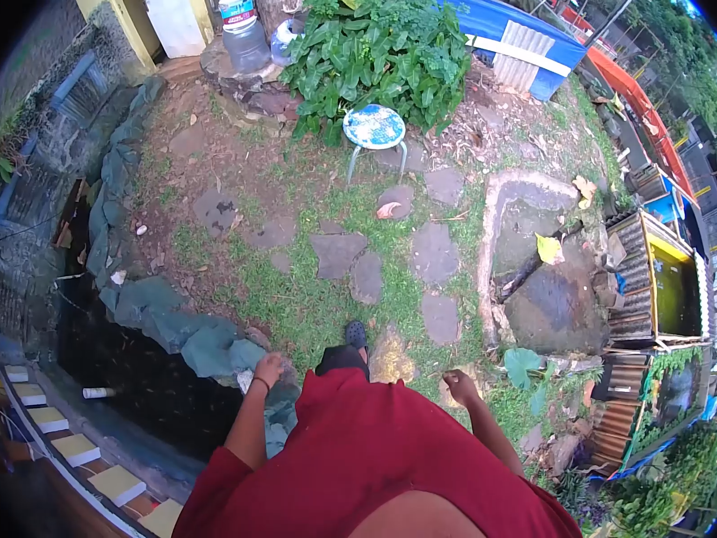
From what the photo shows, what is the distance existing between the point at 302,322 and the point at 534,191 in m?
2.010

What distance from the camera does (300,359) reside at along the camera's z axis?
1.472m

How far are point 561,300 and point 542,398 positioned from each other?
825mm

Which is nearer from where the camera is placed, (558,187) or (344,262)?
(344,262)

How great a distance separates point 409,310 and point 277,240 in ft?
2.885

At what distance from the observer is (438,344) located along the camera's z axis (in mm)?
1525

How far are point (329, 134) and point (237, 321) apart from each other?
1148 mm

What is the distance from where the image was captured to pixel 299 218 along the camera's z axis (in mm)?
1640

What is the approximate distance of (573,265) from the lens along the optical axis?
1.842 metres

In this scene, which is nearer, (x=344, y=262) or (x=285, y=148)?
(x=344, y=262)

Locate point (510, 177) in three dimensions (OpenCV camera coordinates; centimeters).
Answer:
(112.5, -69.4, 174.4)

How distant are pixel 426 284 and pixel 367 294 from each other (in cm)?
35.5

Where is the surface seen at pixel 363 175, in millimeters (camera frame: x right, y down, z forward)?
(26, -607, 1716)

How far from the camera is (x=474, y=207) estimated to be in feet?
5.657

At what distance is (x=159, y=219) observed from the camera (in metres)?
1.585

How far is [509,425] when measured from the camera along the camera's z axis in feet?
5.097

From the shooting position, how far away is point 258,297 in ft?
5.045

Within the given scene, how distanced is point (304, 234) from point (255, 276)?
1.259 feet

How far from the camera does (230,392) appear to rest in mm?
1371

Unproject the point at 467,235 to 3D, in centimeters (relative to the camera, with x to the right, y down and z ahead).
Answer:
(69.6, -21.8, 166.8)

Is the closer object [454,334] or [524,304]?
[454,334]
